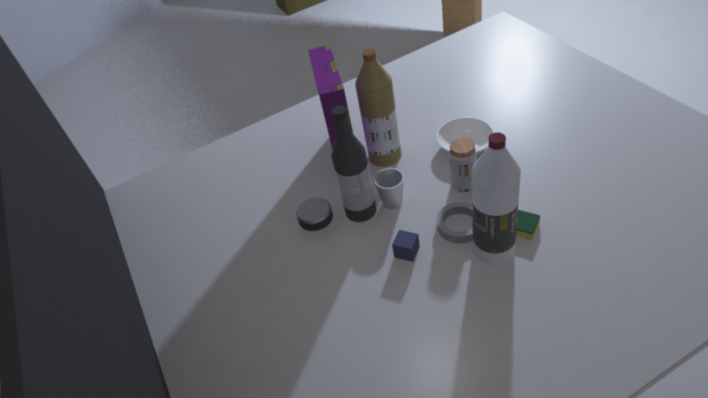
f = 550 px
The vector from pixel (x=414, y=150) to the bottle at (x=495, y=203) has a length of 0.5 m.
When the bowl at (x=465, y=130) and the bottle at (x=495, y=203) are compared by camera distance, the farther is the bowl.
Pixel (x=459, y=219) is at a depth of 1.3 m.
The distance separating the bowl at (x=465, y=130) and pixel (x=395, y=146) is roughly 0.2 m.
Of pixel (x=315, y=200) and pixel (x=523, y=362), the camera is farther from pixel (x=315, y=200).
